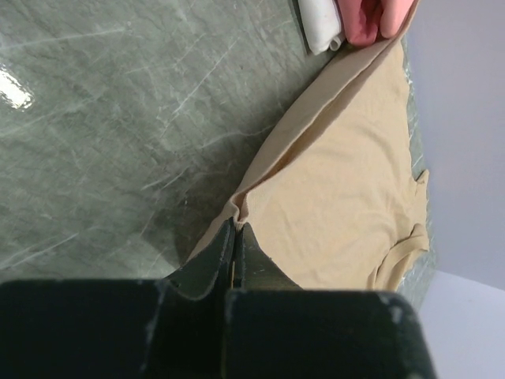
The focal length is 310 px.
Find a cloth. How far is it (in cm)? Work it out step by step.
Position in the image: (323, 29)
Edge pixels: (304, 28), (340, 20)
Size in the image = sqrt((340 - 304)**2 + (28 - 20)**2) = 37 px
True size ~ 3.6 cm
Depth = focal length * true size / size in the image = 310 * 3.6 / 37 = 30.2 cm
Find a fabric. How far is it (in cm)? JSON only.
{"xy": [328, 197], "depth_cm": 38.9}
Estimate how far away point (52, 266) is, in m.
0.18
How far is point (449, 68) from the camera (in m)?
0.48
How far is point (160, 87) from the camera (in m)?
0.21
